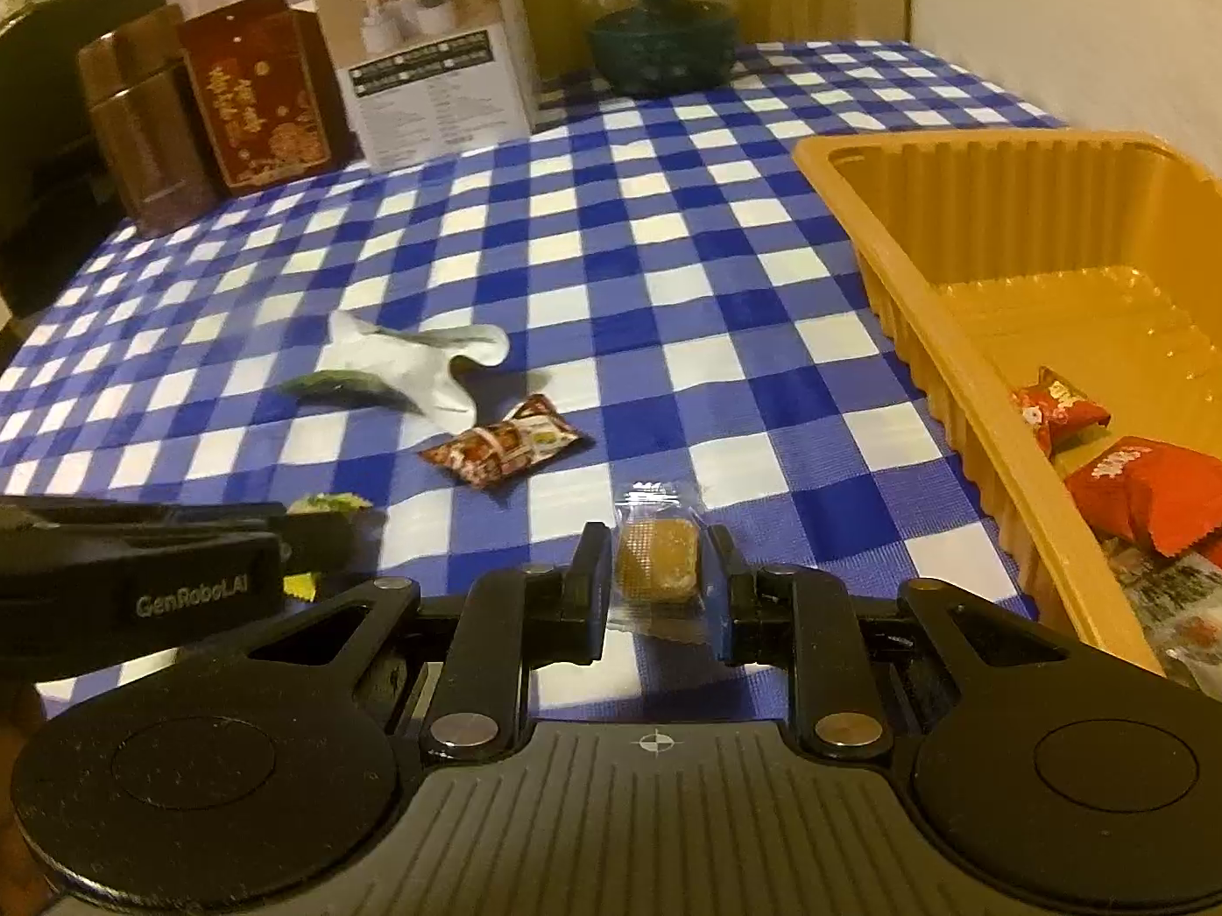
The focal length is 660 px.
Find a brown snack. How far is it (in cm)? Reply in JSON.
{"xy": [483, 455], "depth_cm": 20.9}
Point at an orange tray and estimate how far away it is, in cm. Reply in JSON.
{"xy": [1097, 257], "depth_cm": 26.7}
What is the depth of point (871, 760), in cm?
5.3
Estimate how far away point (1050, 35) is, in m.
0.400
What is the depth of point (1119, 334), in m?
0.236
